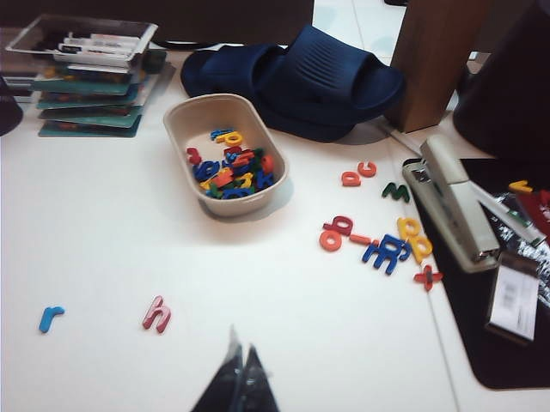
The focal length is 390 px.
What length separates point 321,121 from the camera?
50.6 centimetres

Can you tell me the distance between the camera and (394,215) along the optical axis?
0.456 meters

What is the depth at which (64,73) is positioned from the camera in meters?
0.540

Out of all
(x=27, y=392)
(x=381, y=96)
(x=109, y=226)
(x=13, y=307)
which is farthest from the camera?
(x=381, y=96)

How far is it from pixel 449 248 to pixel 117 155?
0.418 meters

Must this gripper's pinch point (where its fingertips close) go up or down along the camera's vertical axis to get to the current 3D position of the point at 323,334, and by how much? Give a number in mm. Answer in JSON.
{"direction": "down", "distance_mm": 83}

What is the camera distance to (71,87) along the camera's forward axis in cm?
52.8

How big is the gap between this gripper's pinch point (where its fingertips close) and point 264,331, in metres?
0.278

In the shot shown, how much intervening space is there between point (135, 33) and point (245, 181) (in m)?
0.294

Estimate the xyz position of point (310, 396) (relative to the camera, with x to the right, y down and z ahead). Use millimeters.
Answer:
(25, 160, 326)

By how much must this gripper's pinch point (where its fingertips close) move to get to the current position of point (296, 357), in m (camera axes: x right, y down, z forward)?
(0.023, 0.098, 0.251)

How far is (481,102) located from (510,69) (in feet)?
0.186

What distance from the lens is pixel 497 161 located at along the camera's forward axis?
1.694 feet

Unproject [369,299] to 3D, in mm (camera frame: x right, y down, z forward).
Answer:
(89, 93, 386)

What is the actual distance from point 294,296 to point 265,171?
155mm

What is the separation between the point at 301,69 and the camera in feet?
1.567

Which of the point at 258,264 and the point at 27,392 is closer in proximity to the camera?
the point at 27,392

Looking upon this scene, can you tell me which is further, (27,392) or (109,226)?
(109,226)

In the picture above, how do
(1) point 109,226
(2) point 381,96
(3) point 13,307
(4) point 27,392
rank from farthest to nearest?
(2) point 381,96, (1) point 109,226, (3) point 13,307, (4) point 27,392

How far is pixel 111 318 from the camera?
1.201ft

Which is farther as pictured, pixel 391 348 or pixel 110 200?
pixel 110 200

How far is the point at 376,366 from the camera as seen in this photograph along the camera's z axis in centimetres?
34.4

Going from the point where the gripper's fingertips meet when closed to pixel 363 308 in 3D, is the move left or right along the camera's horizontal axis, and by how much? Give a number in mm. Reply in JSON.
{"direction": "right", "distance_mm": 90}

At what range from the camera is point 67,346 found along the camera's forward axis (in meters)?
0.348

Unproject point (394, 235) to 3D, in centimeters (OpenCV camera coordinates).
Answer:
(12.8, 3.5, 43.8)

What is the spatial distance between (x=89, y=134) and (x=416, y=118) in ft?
1.464

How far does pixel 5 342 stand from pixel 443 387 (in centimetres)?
38.5
